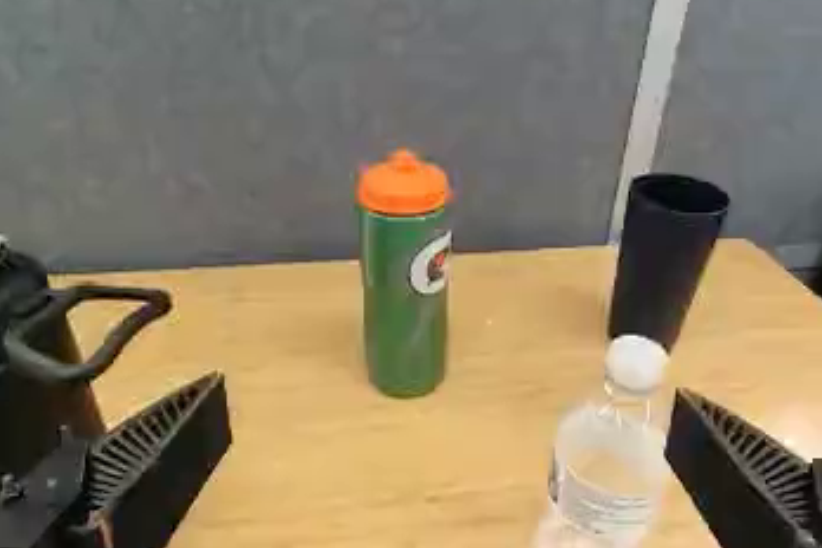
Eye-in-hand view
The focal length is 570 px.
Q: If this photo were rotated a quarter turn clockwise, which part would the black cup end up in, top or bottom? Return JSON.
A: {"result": "bottom"}
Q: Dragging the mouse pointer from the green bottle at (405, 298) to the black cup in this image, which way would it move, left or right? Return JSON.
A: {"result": "right"}
